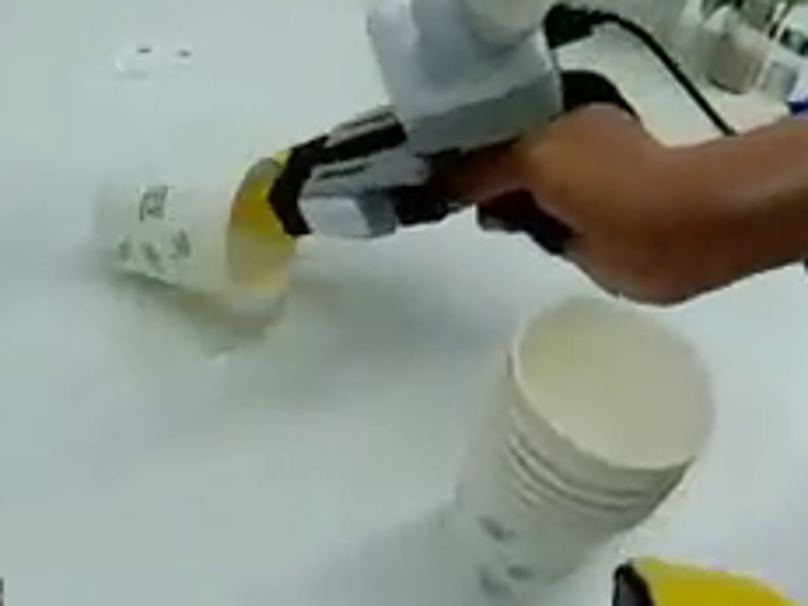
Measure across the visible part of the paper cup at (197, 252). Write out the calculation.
Actual span: about 5.4 cm
Edges: (188, 183), (203, 294)
Span in pixels = sqrt((203 - 188)^2 + (294 - 183)^2) = 112 px
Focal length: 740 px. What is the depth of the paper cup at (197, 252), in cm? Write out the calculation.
Distance from the camera = focal length * actual span / span in pixels = 740 * 5.4 / 112 = 35.7 cm
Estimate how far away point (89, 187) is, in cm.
44.7
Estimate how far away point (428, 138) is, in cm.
28.8
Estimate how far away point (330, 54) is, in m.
0.650
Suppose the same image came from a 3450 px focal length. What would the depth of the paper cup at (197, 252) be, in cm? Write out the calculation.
Distance from the camera = focal length * actual span / span in pixels = 3450 * 5.4 / 112 = 166.3 cm
